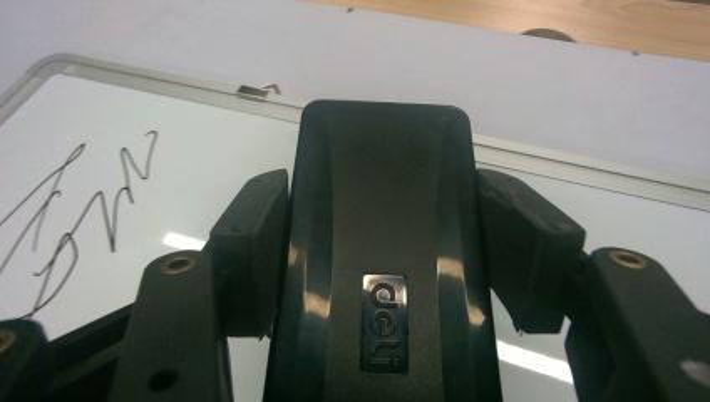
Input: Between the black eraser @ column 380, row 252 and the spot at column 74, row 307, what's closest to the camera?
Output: the black eraser @ column 380, row 252
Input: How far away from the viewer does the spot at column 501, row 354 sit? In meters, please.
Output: ~0.150 m
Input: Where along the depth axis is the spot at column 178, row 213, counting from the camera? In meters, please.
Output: ~0.187 m
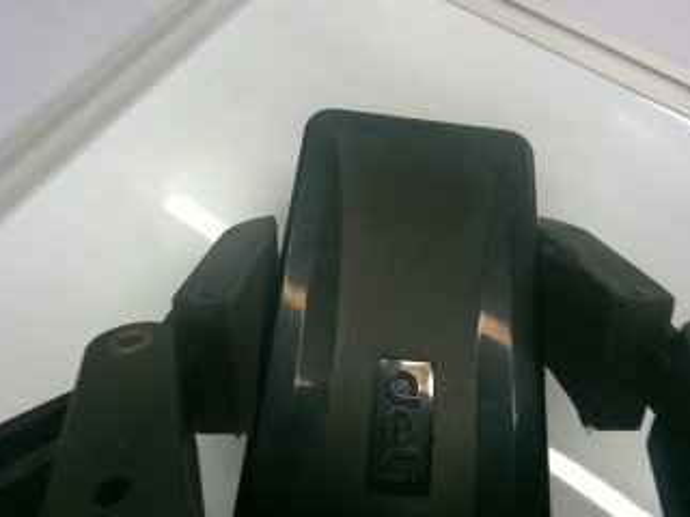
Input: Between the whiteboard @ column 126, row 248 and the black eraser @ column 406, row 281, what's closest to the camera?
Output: the black eraser
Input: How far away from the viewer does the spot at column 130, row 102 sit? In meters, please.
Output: ~0.140 m
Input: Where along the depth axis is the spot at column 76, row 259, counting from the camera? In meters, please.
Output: ~0.121 m
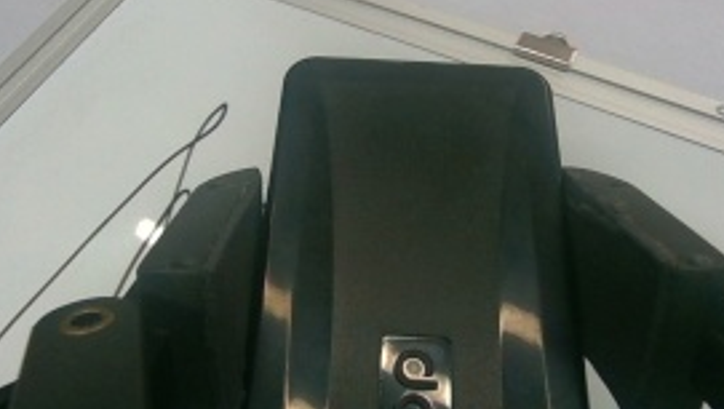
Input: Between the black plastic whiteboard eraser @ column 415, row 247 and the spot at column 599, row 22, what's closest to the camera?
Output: the black plastic whiteboard eraser @ column 415, row 247
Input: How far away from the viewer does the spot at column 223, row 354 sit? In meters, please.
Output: ~0.071 m
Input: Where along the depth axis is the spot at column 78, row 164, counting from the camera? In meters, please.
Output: ~0.178 m
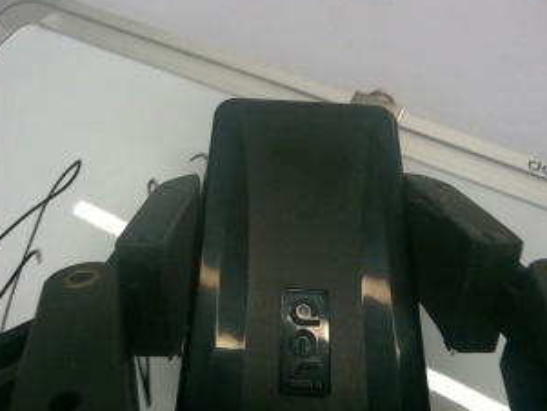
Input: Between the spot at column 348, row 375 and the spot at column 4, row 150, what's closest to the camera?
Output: the spot at column 348, row 375
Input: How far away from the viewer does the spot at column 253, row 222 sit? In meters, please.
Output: ~0.084 m
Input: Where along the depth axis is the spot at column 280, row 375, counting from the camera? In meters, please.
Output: ~0.071 m
